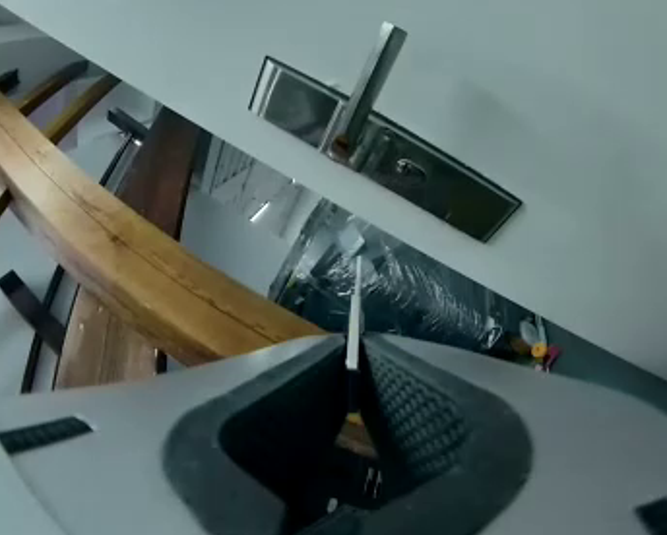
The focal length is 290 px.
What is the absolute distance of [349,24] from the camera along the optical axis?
0.730 ft

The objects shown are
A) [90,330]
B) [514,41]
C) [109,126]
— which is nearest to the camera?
[514,41]

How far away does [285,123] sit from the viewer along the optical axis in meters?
0.31

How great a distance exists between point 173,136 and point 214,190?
254.0 cm

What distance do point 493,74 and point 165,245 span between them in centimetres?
62.8

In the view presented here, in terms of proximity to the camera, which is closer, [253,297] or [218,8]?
[218,8]

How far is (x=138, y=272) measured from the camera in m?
0.51

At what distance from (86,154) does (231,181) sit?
170.4cm

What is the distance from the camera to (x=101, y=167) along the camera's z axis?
2.48 meters

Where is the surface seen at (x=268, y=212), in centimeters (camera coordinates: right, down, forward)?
(-81.5, -66.8, 357.0)

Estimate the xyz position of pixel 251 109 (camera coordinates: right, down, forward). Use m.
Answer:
(-0.103, -0.186, 0.313)

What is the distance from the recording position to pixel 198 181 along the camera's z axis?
315.0cm

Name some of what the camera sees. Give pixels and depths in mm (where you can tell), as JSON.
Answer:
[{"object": "thin silver metal key", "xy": [353, 309]}, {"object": "round keyhole", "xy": [410, 167], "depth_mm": 298}]

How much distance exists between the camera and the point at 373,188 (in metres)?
0.34

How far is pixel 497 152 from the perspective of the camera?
26.4 centimetres

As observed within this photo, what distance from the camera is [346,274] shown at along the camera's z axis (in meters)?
0.99

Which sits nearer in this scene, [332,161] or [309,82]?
[309,82]

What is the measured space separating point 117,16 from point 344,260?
87.3cm
